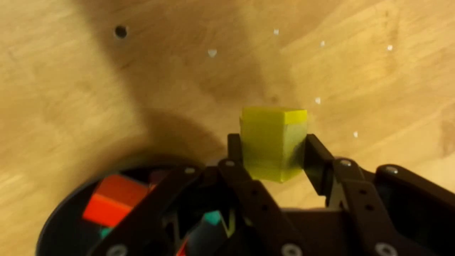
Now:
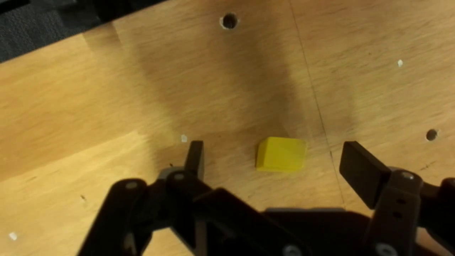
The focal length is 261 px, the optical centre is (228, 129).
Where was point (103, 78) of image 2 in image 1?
out of view
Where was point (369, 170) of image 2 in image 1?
on the gripper
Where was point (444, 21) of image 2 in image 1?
out of view
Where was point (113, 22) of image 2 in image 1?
out of view
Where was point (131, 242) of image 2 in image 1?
on the gripper
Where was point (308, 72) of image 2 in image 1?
out of view
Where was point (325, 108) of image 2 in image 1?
out of view
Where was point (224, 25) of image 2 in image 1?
out of view
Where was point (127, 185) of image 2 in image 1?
on the gripper
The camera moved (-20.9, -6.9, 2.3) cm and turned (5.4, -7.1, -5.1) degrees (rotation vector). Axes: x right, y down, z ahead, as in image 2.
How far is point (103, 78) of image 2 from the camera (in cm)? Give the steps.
Same point in image 1: out of view, so can't triangulate
Depth ≈ 16.6 cm
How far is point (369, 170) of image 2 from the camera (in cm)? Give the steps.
Same point in image 1: it moves with the camera, so can't triangulate
Depth ≈ 13.2 cm
